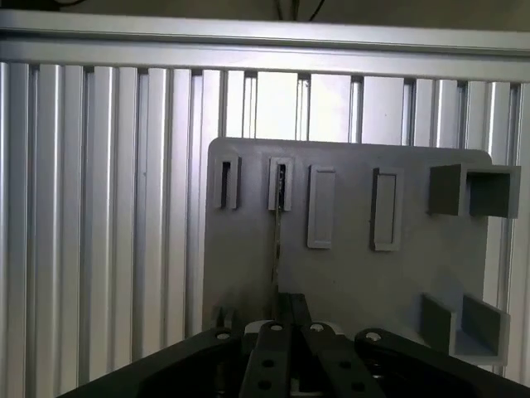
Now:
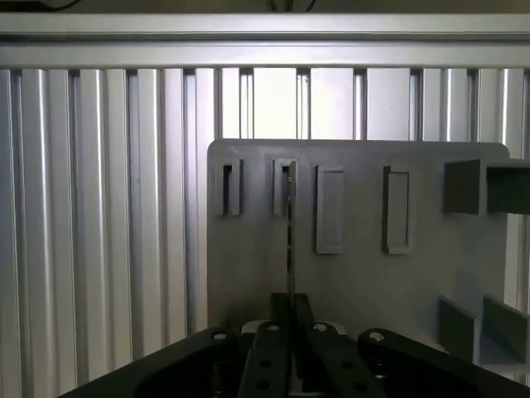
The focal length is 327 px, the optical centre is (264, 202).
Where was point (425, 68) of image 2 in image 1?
[418, 78]
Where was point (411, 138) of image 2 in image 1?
[403, 143]
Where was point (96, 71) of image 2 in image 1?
[109, 69]
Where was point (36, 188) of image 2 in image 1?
[48, 176]
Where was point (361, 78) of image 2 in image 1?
[358, 85]
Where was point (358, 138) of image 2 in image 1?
[353, 140]
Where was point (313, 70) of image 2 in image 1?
[313, 75]
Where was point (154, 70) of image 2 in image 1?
[164, 70]
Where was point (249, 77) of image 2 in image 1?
[253, 80]
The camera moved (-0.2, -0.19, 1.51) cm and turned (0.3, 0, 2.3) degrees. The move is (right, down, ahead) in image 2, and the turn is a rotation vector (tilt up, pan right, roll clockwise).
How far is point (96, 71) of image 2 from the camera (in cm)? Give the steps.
Match in image 1: (109, 69)
Lens distortion: small
Corrected for the turn = (109, 69) rotated by (-0.3, 0, -2.3) degrees = (104, 77)
Disparity in x = 104 - 96 = 8 px, too small to triangulate
Depth by eye ≈ 22.4 cm
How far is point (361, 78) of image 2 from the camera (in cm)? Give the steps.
Match in image 1: (358, 85)
Lens distortion: small
Corrected for the turn = (358, 85) rotated by (-0.3, 0, -2.3) degrees = (353, 83)
Disparity in x = 353 - 361 = -8 px, too small to triangulate
Depth by eye ≈ 22.9 cm
